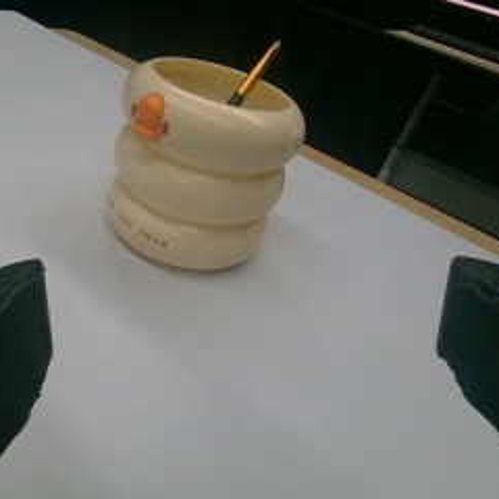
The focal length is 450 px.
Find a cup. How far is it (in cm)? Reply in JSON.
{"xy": [202, 169], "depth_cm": 22.9}
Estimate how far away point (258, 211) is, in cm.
25.3
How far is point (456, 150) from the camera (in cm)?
157.5
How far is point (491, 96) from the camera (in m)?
1.47
